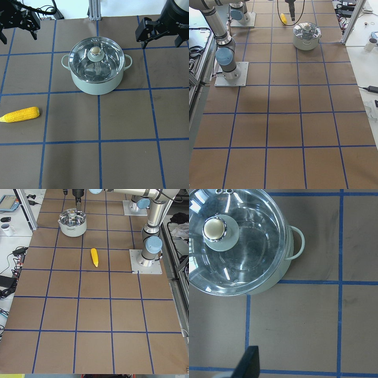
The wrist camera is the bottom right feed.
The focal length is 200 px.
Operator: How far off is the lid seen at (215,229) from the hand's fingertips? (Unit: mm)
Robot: 285mm
